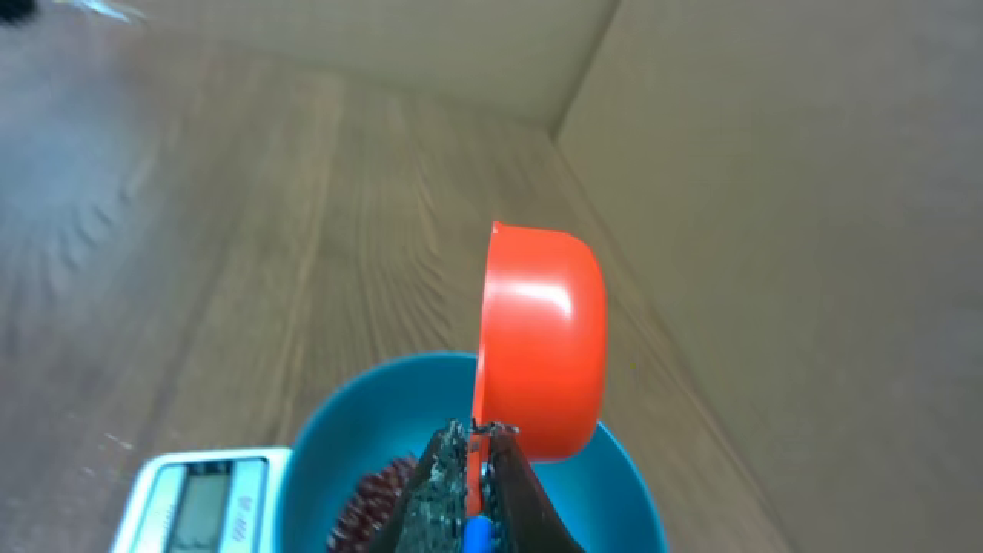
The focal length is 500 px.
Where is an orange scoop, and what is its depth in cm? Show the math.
Pixel: (544, 306)
Endpoints: (480, 338), (606, 350)
Size in pixels = sqrt((606 - 480)**2 + (350 - 338)**2) = 127 px
True size ~ 3.1 cm
Distance from the camera = focal length * true size / size in pixels = 500 * 3.1 / 127 = 12.2 cm
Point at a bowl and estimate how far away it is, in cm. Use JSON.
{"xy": [374, 424], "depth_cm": 26.1}
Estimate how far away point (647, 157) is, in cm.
63.3
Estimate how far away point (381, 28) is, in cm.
81.3
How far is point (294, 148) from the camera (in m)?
0.597
